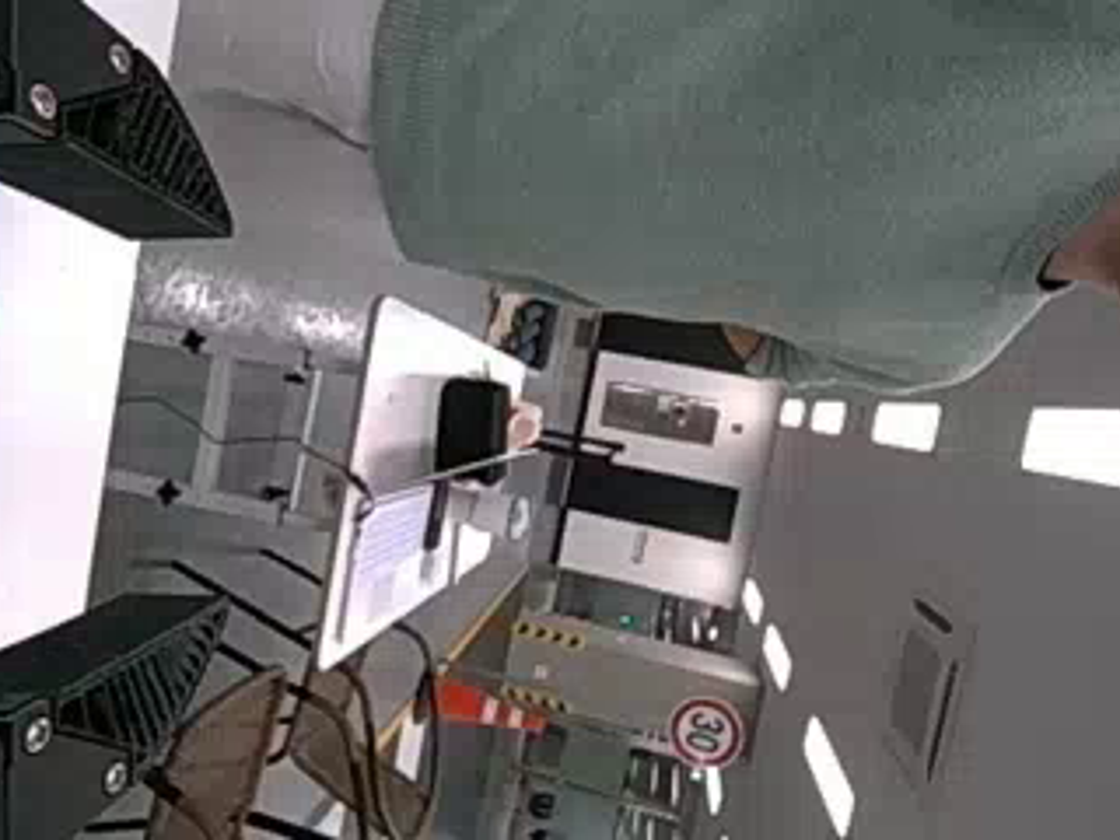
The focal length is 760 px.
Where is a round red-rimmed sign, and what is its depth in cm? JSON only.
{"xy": [708, 726], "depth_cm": 463.6}
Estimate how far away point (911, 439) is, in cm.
470.8
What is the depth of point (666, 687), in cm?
697.9
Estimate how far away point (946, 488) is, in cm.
411.9
